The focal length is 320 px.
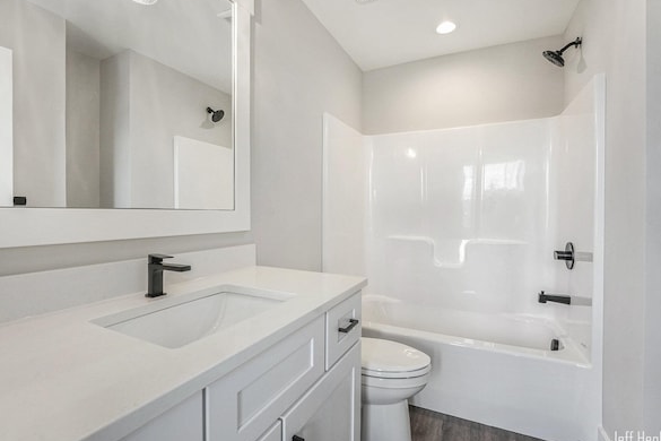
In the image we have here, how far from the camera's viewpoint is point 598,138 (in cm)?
159

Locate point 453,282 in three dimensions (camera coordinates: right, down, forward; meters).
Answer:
(0.99, 0.49, 2.62)

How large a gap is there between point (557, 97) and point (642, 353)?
1873mm

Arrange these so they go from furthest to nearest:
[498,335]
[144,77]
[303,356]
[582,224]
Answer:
[498,335]
[582,224]
[144,77]
[303,356]

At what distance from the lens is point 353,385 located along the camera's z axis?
47.1 inches

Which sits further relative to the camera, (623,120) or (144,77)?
(623,120)

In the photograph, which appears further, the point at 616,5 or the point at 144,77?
the point at 616,5

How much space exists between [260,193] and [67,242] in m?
0.84

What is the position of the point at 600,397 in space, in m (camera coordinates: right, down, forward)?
(1.32, 0.86, 1.61)

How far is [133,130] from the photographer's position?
1000 millimetres

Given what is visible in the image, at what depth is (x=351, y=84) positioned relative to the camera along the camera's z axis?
8.91 ft

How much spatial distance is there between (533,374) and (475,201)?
127 cm

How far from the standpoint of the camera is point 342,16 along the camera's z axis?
209cm

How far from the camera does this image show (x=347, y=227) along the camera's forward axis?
2.56 metres

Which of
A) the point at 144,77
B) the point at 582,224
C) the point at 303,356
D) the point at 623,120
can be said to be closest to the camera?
the point at 303,356

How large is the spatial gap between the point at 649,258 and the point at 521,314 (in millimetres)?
1394

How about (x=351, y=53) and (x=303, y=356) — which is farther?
(x=351, y=53)

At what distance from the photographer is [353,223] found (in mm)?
2680

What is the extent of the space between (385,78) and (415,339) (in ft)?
7.17

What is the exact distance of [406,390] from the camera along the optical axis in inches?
58.6

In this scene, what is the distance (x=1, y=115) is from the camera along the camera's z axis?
2.35ft

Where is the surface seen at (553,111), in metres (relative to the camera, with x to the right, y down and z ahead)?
(1.62, -0.80, 2.36)

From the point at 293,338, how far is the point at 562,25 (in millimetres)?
2726
